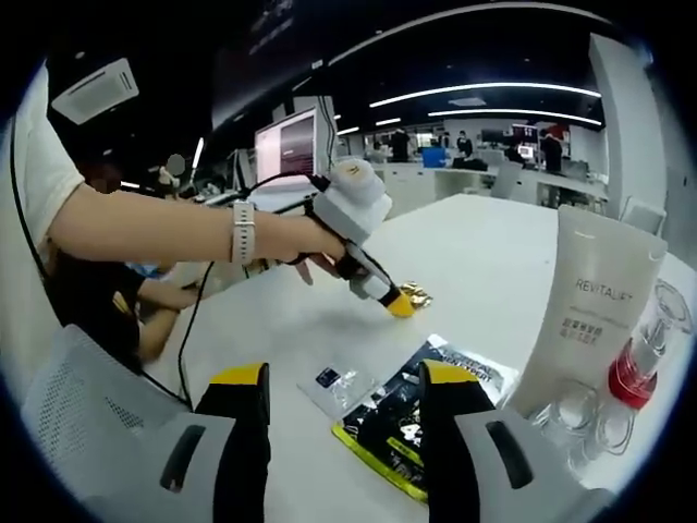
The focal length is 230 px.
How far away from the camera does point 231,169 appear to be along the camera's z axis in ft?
3.70

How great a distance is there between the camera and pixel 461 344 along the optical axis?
23.3 centimetres

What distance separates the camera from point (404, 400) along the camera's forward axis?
7.22 inches

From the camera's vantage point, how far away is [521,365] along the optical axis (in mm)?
178

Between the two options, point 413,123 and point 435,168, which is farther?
point 413,123

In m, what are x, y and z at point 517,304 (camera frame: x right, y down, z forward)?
(0.253, 0.061, 0.265)

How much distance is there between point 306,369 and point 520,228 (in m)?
0.65

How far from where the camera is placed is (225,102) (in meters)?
0.61

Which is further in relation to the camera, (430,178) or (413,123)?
(413,123)

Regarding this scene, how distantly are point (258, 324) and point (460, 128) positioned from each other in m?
5.88

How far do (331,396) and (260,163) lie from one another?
781 mm

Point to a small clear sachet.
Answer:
(337, 384)

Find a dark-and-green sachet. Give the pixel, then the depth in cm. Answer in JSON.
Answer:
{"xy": [408, 420], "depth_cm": 16.3}

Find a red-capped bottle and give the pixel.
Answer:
(632, 376)

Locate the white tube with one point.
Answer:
[588, 311]

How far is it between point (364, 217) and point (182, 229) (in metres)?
0.18

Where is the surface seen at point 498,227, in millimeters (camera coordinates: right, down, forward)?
(432, -100, 543)

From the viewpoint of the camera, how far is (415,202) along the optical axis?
262.1 centimetres

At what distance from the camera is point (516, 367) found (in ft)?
0.58

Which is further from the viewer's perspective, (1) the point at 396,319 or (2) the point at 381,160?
(2) the point at 381,160

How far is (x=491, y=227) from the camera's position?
547 mm
